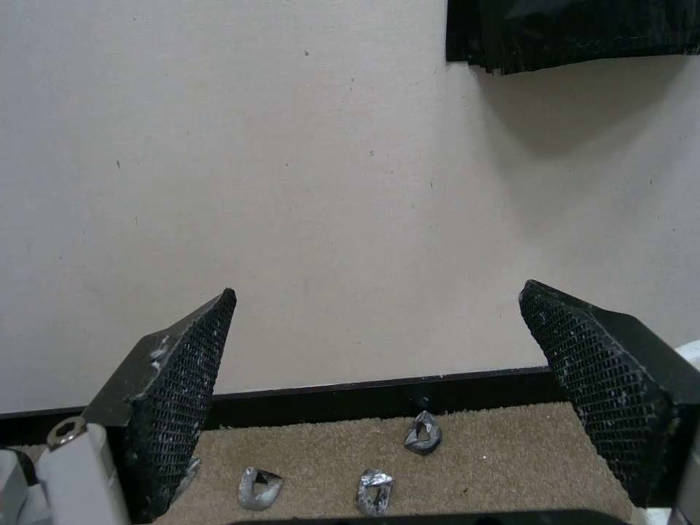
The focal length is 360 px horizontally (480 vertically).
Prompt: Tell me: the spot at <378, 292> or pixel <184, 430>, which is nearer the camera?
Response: Pixel <184, 430>.

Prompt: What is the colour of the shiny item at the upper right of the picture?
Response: The shiny item at the upper right is black.

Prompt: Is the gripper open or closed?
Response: The gripper is open.

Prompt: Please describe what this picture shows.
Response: Two textured gripper fingers are held apart over a pale, speckled surface, with a dark strip, a brown area bearing small silvery pieces, and a shiny black item at the upper right.

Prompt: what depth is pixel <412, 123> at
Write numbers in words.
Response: Forty-three centimetres.

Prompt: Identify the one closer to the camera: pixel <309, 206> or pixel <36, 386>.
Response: Pixel <309, 206>.

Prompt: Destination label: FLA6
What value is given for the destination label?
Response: FLA6

